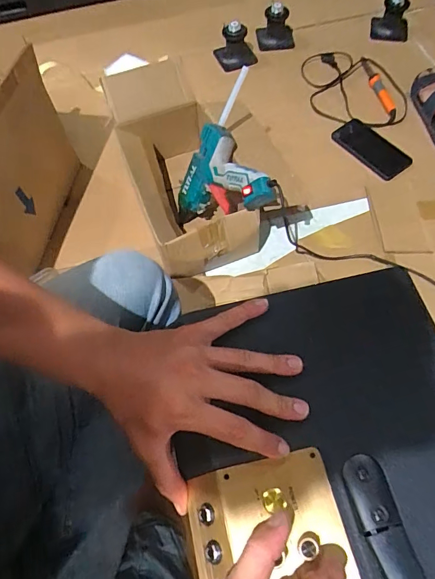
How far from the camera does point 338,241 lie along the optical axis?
0.78 metres

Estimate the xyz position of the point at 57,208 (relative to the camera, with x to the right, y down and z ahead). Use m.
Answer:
(-0.320, -0.162, 0.814)

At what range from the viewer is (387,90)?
962 mm

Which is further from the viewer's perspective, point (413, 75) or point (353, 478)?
point (413, 75)

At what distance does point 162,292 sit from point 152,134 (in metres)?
0.48

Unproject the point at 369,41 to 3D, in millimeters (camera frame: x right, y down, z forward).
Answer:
(403, -660, 1086)

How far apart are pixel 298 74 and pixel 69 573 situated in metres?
1.11

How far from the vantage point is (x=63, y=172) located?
79.0 cm

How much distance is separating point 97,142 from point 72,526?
34.68 inches

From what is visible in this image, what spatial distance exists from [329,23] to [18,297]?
1.22 m

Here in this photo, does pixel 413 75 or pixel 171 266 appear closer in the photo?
pixel 171 266

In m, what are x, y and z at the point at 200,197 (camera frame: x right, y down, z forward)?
(-0.032, -0.173, 0.766)

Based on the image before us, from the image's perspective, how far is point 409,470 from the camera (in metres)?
0.30

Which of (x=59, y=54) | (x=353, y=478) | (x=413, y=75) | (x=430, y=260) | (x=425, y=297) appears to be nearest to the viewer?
(x=353, y=478)

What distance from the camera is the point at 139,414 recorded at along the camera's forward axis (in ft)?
1.03

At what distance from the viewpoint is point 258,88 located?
3.326ft

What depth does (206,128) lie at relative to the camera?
0.74 meters

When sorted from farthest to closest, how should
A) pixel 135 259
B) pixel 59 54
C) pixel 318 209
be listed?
1. pixel 59 54
2. pixel 318 209
3. pixel 135 259

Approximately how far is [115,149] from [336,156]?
48.5 cm

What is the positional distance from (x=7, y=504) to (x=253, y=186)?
1.752ft

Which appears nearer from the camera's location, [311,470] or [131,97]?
[311,470]

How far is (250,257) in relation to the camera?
2.588 ft

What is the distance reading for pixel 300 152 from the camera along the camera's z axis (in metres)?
0.94
